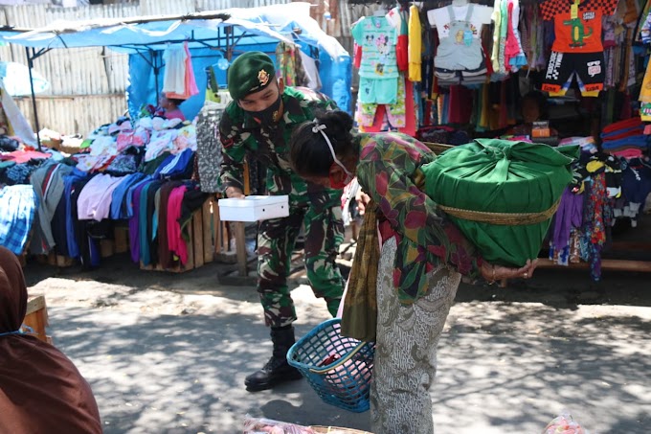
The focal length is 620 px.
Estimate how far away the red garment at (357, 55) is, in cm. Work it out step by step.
Edge pixels: (357, 44), (357, 69)
Real size ≈ 26.2 cm
Apparent size = 69 - 44 = 25 px
Depth = focal length · real size / apparent size = 620 · 26.2 / 25 = 649.8 cm
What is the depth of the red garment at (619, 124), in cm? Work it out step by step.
Edge pixels: (601, 130), (641, 121)
Real size ≈ 39.3 cm
Apparent size = √((641 - 601)² + (130 - 121)²) = 41 px
Depth = focal length · real size / apparent size = 620 · 39.3 / 41 = 594.3 cm
